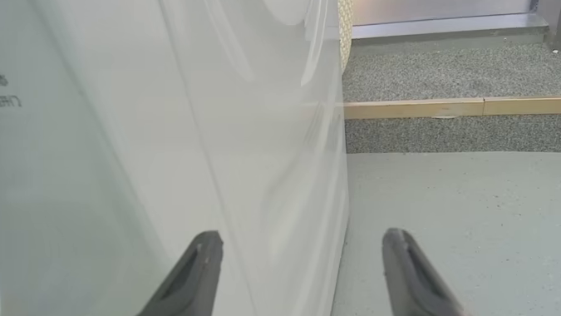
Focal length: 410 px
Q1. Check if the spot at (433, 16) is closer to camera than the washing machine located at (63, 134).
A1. No.

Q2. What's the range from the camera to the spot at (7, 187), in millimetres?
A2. 146 mm.

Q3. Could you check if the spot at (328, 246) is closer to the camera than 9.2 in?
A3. No.

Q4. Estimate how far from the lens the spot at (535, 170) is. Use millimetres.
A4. 729 mm.

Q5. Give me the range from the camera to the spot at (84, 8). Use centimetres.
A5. 11.3 cm.

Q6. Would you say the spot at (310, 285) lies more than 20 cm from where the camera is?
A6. Yes.

